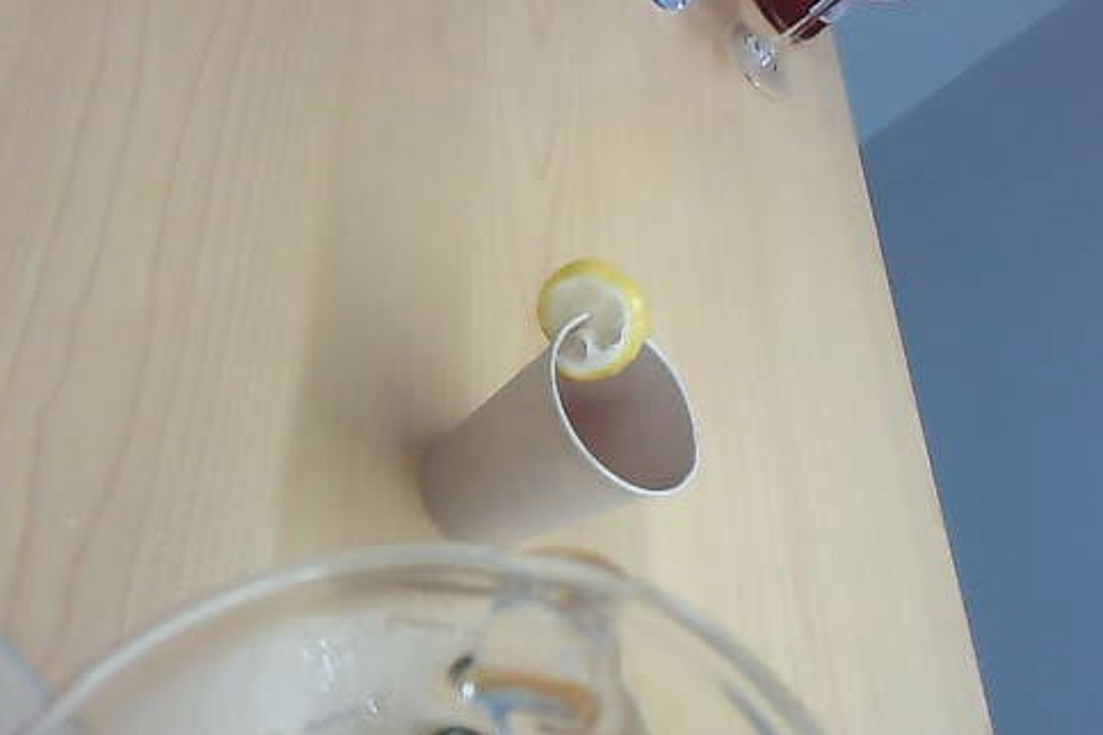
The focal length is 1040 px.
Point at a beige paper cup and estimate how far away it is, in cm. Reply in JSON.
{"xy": [551, 453], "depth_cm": 35.8}
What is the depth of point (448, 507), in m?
0.408
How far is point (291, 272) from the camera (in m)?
0.417
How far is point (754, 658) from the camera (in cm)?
52.4
